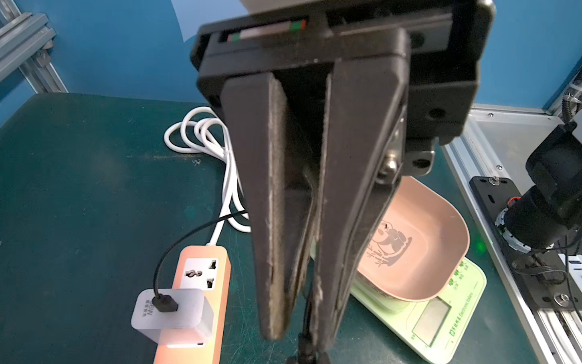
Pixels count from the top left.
Question: At what distance from the camera does point (193, 11) appear? Tell me briefly.
Answer: Estimated at 44.2cm.

Question: At what distance from the camera does point (448, 332) appear? Tell me briefly.
Answer: Estimated at 25.0cm.

Question: At what distance from the camera does point (56, 15) appear? Tell me briefly.
Answer: Estimated at 45.5cm.

Question: At what distance from the camera does point (209, 46) appear? Tell me briefly.
Answer: Estimated at 10.8cm.

Question: At what distance from the camera does point (393, 356) appear? Tell me briefly.
Answer: Estimated at 25.2cm.

